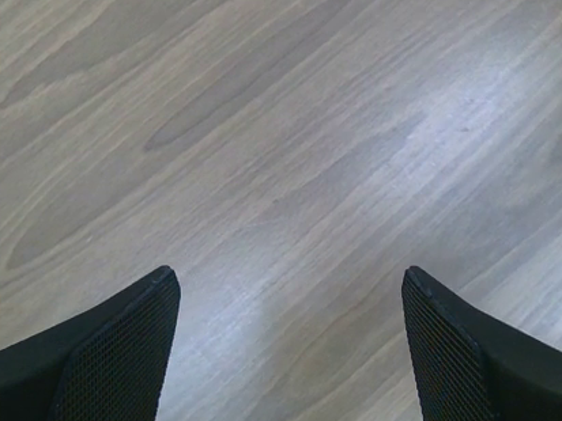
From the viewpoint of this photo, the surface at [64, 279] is 29 centimetres away.
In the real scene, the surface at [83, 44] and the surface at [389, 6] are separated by 17 centimetres, point to point.
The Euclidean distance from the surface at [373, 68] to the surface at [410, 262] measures 11 centimetres.
